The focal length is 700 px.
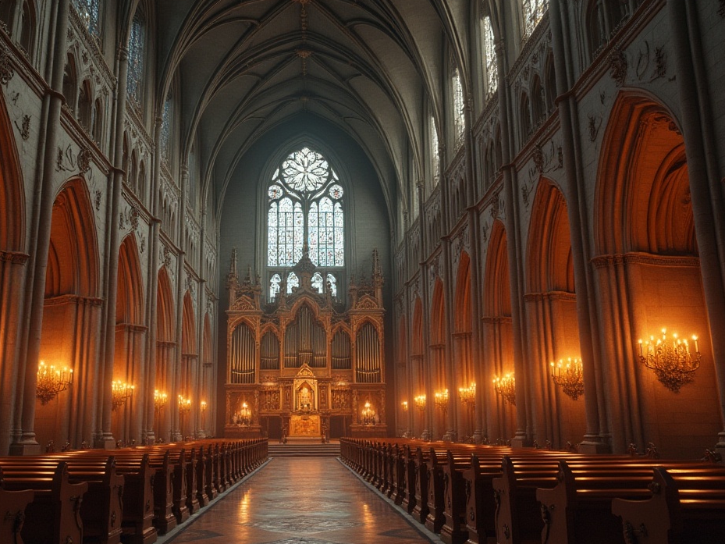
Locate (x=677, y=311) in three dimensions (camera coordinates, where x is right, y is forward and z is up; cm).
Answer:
(698, 1640, -87)

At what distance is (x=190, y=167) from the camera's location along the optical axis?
39142 millimetres

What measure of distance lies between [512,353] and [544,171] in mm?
7552

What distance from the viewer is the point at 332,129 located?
49343 mm

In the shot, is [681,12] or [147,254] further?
[147,254]

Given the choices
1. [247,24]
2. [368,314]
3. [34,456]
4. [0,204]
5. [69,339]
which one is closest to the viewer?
[34,456]

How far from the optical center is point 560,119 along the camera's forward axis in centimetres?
1804

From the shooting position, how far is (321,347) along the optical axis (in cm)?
4645

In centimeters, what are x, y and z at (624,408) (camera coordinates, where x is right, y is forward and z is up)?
(549, 1541, -287)

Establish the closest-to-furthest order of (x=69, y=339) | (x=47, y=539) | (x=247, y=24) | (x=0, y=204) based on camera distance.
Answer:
(x=47, y=539), (x=0, y=204), (x=69, y=339), (x=247, y=24)

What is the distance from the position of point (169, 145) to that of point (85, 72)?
1384 cm

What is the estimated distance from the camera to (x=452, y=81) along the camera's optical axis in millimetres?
32045

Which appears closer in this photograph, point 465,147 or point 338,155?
point 465,147

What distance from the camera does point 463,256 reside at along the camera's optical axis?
2917cm

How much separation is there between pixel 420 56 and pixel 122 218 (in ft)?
50.4

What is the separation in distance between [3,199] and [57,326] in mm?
6385

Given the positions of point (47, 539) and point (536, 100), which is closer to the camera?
point (47, 539)

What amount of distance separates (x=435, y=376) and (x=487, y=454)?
22.6 metres

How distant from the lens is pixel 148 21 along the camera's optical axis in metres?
28.9

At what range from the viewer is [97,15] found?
22248 mm

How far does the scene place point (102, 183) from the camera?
2198 centimetres

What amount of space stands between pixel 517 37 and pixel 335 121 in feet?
85.6

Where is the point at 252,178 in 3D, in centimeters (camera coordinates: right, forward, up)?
(-775, 4903, 659)
